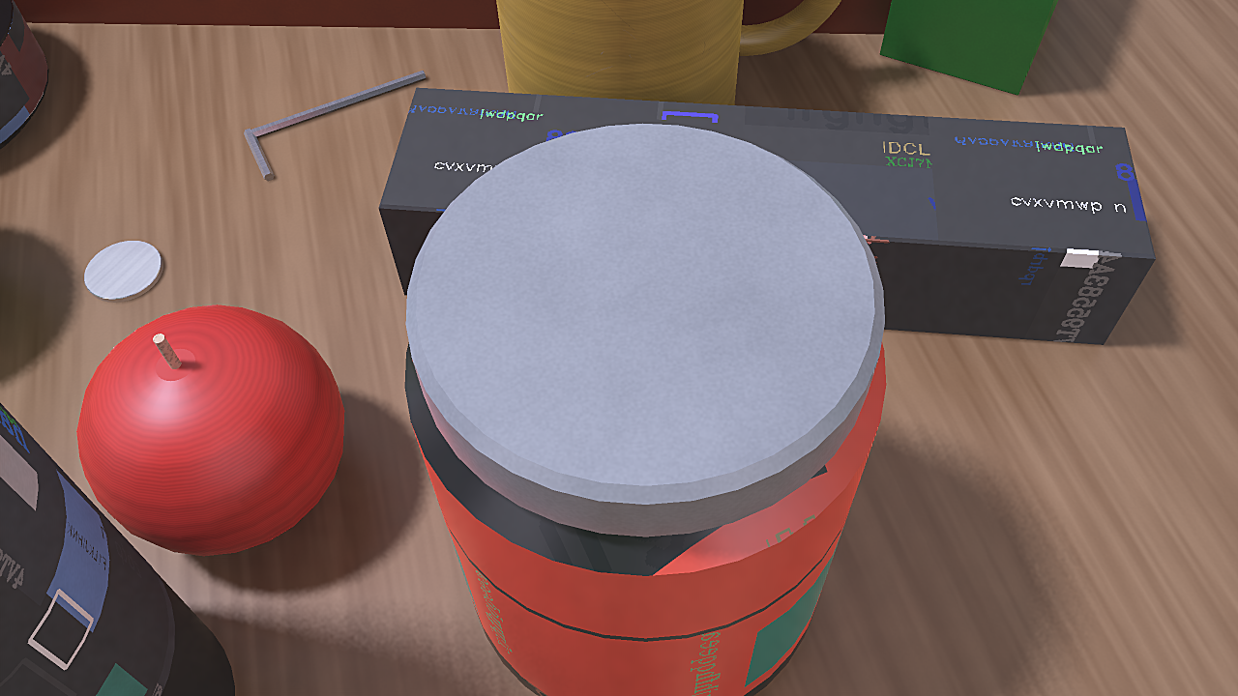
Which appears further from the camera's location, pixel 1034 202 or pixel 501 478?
pixel 1034 202

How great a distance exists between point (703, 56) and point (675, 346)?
0.167 meters

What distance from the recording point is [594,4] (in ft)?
0.946

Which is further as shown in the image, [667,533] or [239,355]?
[239,355]

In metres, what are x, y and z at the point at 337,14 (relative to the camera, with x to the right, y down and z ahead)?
(-0.103, -0.121, 0.390)

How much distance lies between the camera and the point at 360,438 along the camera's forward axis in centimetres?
29.3

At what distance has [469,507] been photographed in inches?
6.94

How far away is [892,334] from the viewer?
1.015ft

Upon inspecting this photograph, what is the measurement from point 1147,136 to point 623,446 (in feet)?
0.897

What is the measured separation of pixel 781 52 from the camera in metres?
0.381

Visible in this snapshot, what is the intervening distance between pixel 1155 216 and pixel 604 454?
0.818 ft

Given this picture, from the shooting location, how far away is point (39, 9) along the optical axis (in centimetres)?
39.3

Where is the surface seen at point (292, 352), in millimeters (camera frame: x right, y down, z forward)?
(-77, 1, 253)

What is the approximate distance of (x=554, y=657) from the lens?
213 millimetres

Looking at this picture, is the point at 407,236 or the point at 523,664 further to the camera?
the point at 407,236

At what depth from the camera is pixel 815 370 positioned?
167 mm

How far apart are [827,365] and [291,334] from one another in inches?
5.71

